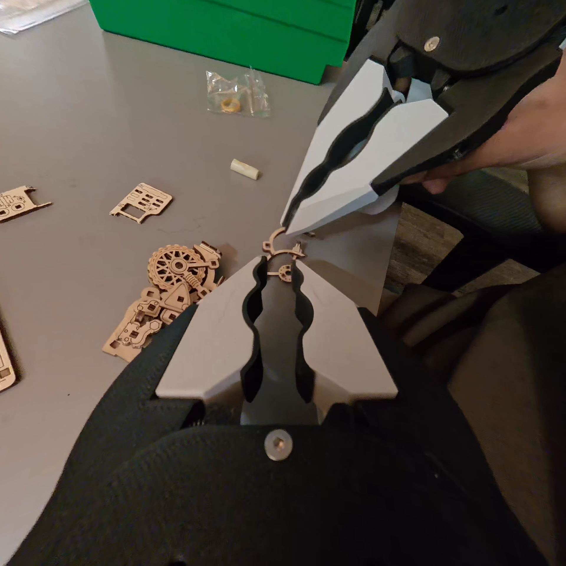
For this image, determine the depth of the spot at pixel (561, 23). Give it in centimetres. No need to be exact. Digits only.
8
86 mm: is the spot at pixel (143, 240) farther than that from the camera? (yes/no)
yes
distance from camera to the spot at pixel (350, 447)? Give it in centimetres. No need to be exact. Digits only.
5
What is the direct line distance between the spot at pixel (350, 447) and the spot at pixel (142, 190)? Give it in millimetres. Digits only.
218
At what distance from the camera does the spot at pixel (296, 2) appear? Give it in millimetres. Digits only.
248
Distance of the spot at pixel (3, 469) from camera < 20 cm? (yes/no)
yes
